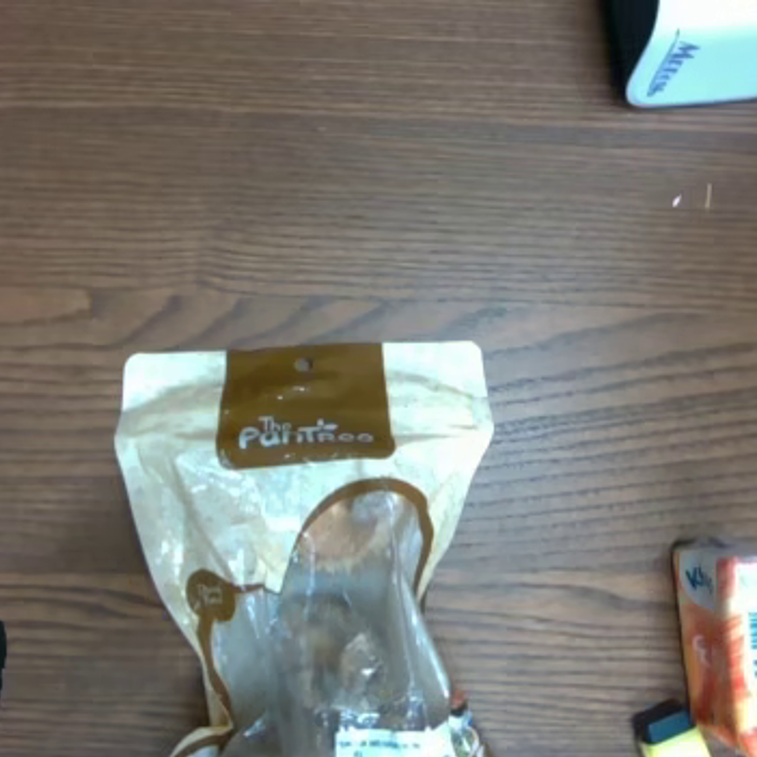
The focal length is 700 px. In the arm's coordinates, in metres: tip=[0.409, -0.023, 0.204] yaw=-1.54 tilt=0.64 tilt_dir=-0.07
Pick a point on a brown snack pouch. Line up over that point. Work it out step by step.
Brown snack pouch: pixel (298, 451)
Spot straight below the gripper: (330, 557)
Gap right in the image ≈ -0.014 m
Gap up in the image ≈ 0.040 m
Image right, in the arm's axes = (cos(yaw), sin(yaw)) = (cos(-1.54), sin(-1.54)) = (0.031, -1.000)
Image up, in the arm's axes = (-sin(yaw), cos(yaw)) = (1.000, 0.031)
Move = gap right × image right + gap up × image up = -0.014 × (0.031, -1.000) + 0.040 × (1.000, 0.031) = (0.040, 0.015) m
Target = tip + move = (0.409, -0.023) + (0.040, 0.015) = (0.449, -0.008) m
Distance to move = √(0.040² + 0.015²) = 0.043 m
Already lined up (within 0.02 m)? 0.043 ≥ 0.02, so no
